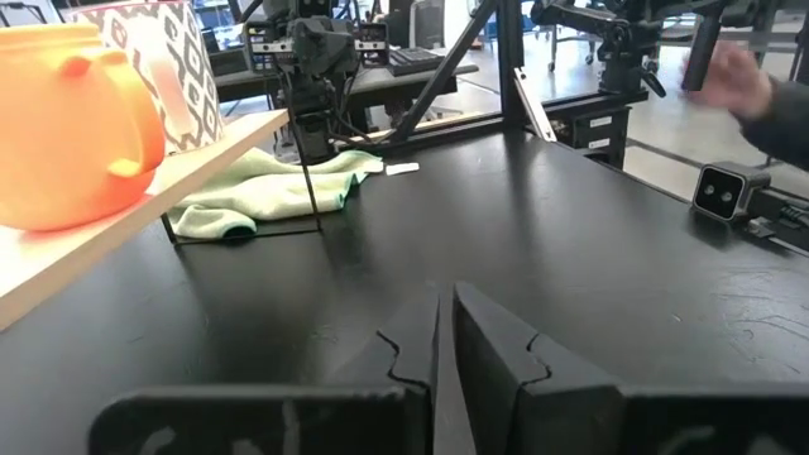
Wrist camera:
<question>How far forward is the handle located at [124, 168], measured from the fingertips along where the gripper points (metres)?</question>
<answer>roughly 0.105 metres</answer>
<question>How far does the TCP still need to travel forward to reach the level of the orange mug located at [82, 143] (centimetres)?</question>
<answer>roughly 9.9 centimetres</answer>
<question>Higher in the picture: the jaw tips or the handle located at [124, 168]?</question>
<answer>the handle located at [124, 168]</answer>
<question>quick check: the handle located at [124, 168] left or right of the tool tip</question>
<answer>left</answer>
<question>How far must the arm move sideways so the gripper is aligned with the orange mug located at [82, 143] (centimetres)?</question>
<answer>16.6 centimetres left</answer>
